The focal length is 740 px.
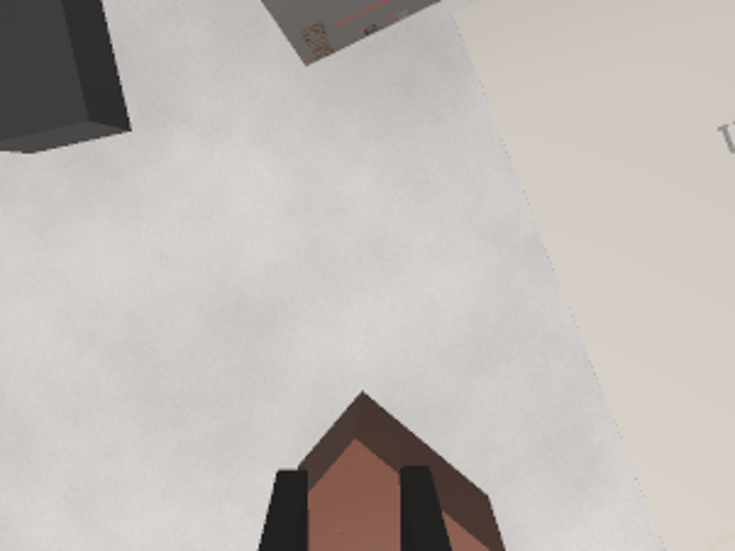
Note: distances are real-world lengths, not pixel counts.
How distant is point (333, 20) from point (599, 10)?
0.258 feet

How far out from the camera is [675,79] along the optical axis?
199 millimetres

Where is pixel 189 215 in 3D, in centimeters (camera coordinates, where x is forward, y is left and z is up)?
(20.7, 4.9, 1.7)

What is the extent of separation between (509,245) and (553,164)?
0.99 inches

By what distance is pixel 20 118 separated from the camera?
17.6 centimetres

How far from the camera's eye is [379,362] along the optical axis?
0.210 meters

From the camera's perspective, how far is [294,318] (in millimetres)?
210

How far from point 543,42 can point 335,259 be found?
0.082 m

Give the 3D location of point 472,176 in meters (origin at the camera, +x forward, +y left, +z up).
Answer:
(0.204, -0.029, 0.027)

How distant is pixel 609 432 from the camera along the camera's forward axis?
0.211 meters

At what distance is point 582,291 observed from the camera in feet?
0.676

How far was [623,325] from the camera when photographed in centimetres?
20.7

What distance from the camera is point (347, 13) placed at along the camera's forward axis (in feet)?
0.545

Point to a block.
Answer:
(372, 503)
